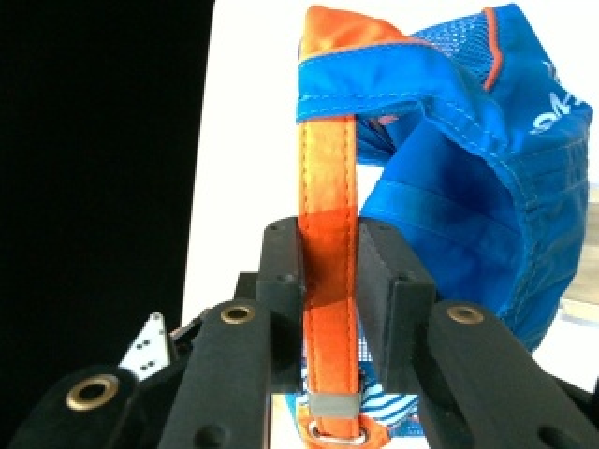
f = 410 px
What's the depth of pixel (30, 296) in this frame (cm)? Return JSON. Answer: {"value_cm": 82.0}
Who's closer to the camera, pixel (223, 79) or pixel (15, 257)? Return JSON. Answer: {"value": "pixel (223, 79)"}
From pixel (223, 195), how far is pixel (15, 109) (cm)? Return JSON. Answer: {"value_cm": 50.8}
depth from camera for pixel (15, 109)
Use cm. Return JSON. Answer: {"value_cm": 75.0}
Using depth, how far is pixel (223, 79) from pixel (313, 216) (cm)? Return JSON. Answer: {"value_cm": 51.1}
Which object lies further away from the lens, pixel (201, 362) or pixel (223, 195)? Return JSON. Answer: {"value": "pixel (223, 195)"}
